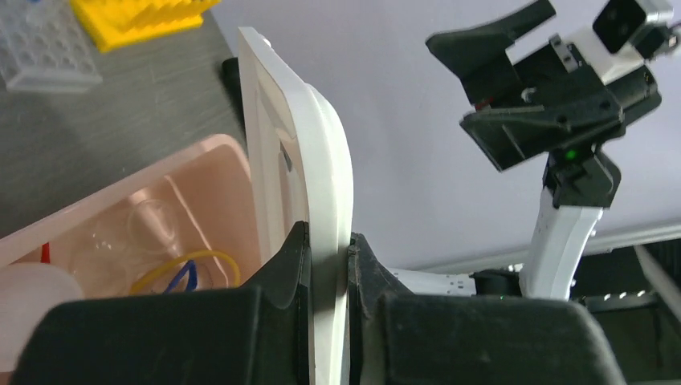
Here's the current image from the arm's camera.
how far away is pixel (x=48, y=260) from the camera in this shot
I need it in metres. 0.313 m
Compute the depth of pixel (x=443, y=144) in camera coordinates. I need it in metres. 0.768 m
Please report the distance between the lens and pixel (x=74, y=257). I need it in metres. 0.350 m
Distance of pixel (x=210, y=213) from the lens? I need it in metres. 0.433 m
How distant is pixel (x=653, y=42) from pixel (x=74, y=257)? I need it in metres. 0.563 m
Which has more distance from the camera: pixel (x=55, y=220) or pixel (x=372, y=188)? pixel (x=372, y=188)
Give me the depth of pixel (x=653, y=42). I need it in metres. 0.280 m
